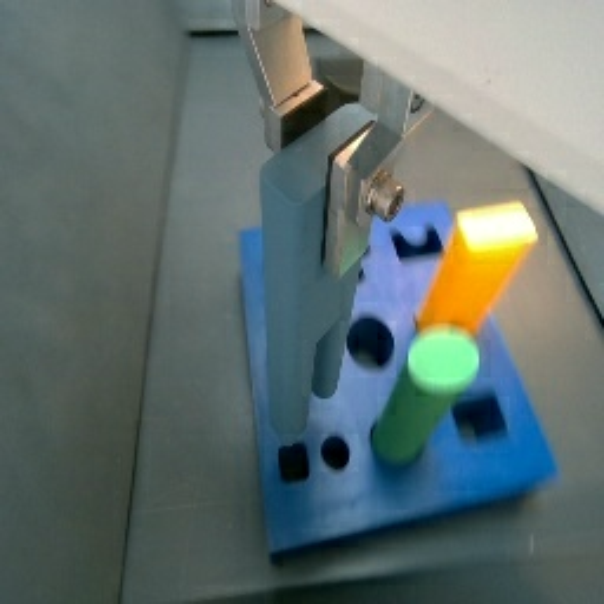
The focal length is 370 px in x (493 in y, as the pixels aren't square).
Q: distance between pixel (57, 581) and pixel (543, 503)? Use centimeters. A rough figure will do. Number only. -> 39
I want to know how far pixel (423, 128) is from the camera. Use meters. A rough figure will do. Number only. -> 0.54
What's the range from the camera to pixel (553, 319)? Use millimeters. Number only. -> 405
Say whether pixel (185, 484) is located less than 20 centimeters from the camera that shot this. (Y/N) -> N
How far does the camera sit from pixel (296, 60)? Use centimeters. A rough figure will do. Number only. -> 12
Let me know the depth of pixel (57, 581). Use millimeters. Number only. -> 255
